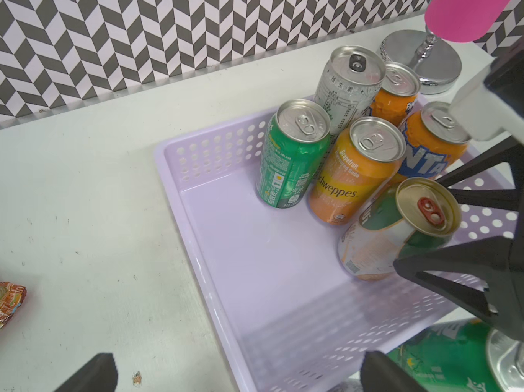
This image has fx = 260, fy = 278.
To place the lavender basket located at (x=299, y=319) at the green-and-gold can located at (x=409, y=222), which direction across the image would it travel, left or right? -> Right.
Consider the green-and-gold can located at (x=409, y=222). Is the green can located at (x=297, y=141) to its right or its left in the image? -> Left.
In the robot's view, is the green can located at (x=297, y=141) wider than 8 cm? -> Nope.
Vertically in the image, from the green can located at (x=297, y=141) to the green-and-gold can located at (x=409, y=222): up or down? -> Down.
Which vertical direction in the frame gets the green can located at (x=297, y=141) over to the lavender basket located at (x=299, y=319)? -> Down.
